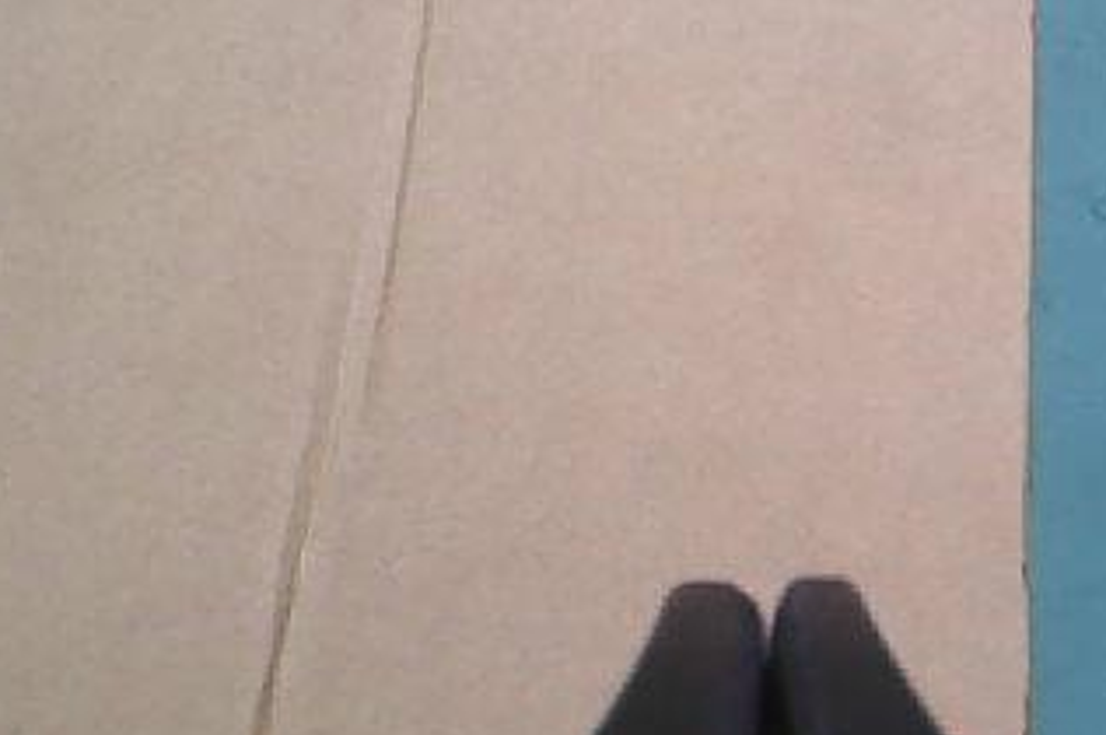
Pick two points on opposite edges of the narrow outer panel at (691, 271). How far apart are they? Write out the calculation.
Actual span ≈ 9.5 cm
Edges: (400, 268), (1027, 275)
Apparent span = √((1027 − 400)² + (275 − 268)²) = 627 px
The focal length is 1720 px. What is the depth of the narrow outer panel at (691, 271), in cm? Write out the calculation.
Depth = focal length × actual span ÷ apparent span = 1720 × 9.5 ÷ 627 = 26.1 cm
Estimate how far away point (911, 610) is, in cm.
24.2
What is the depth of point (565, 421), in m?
0.248
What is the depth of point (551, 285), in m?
0.257
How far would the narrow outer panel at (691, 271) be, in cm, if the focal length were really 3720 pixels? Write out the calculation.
Depth = focal length × actual span ÷ apparent span = 3720 × 9.5 ÷ 627 = 56.4 cm
